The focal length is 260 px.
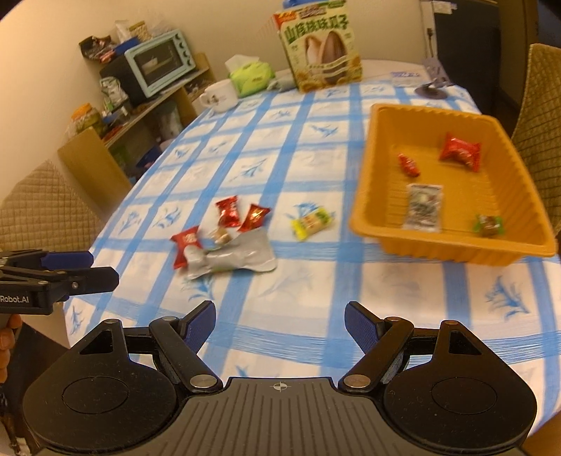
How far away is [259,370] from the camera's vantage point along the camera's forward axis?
229mm

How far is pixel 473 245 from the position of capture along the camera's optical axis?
176 millimetres

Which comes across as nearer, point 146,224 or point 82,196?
point 146,224

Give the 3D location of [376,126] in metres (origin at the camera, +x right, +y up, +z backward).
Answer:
(0.131, 0.158, -0.316)

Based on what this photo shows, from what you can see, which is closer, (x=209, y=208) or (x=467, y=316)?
(x=467, y=316)

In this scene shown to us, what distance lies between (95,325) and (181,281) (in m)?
0.174

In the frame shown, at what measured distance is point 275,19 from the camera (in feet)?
1.503

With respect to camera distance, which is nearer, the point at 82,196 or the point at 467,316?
the point at 467,316

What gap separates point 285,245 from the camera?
1.038 feet

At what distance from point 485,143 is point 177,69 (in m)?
1.505

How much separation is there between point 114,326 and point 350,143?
1.431 feet

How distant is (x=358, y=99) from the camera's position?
1.743ft

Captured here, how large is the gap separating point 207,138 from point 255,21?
0.998 meters

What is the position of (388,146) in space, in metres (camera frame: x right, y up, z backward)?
(0.171, 0.151, -0.369)

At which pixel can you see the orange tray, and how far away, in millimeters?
[365, 196], 241 millimeters

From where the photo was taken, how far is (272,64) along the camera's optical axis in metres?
1.221

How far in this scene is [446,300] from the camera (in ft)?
0.711

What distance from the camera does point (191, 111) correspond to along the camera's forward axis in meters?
1.251
